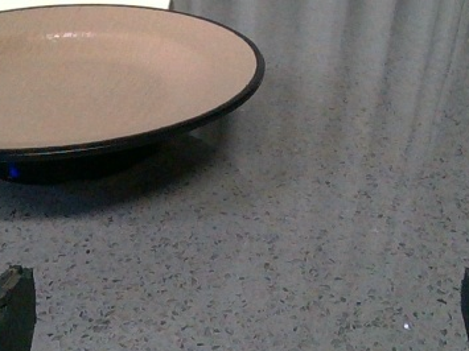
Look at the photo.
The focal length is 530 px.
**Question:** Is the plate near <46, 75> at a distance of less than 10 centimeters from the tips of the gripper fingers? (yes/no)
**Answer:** No

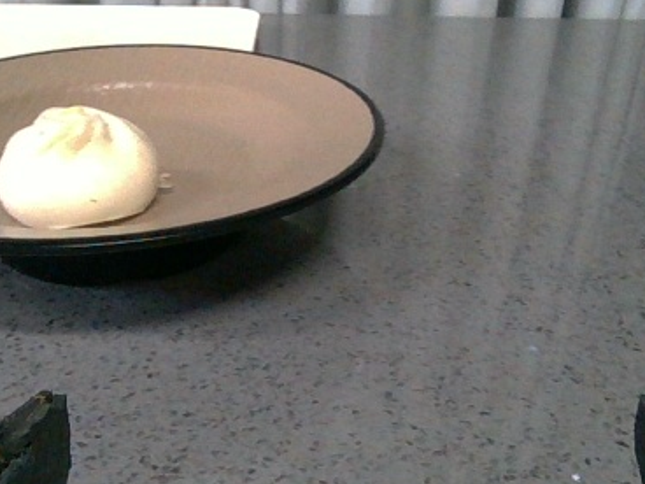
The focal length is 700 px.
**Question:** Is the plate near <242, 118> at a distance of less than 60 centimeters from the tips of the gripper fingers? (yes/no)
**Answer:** Yes

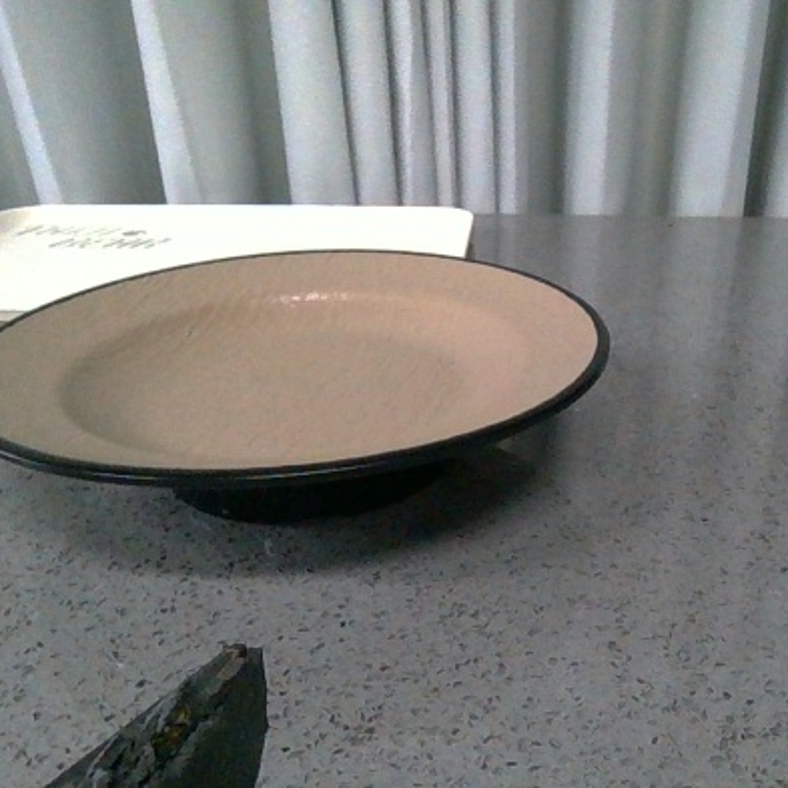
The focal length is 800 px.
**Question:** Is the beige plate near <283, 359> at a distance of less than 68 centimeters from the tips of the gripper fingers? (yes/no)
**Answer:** Yes

